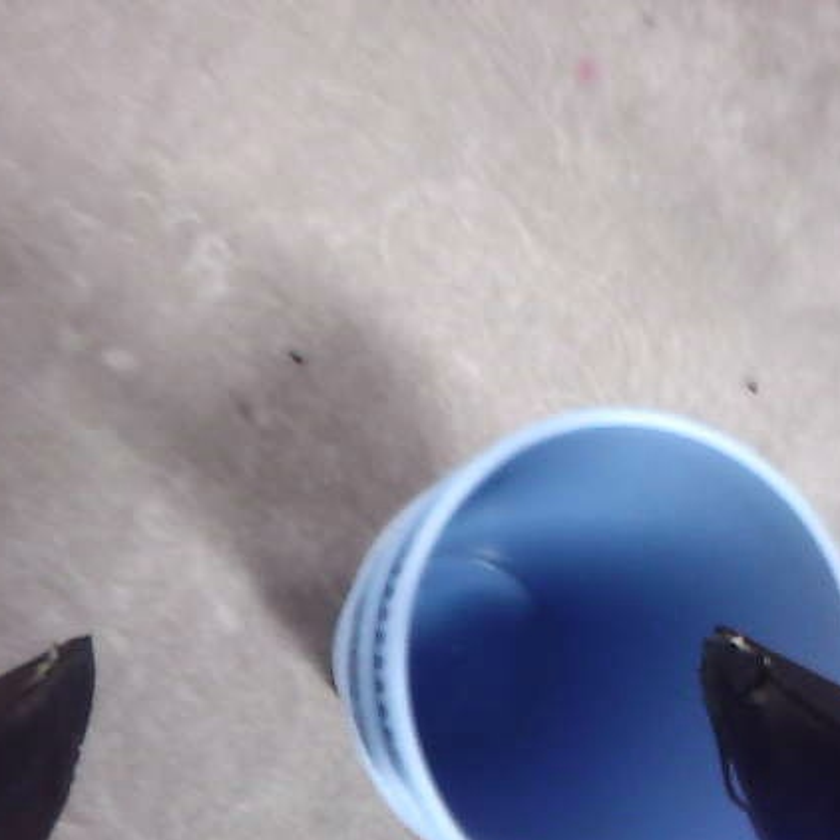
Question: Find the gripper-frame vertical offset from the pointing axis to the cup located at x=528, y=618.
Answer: 66mm down

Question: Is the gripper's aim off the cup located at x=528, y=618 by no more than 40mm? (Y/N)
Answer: N

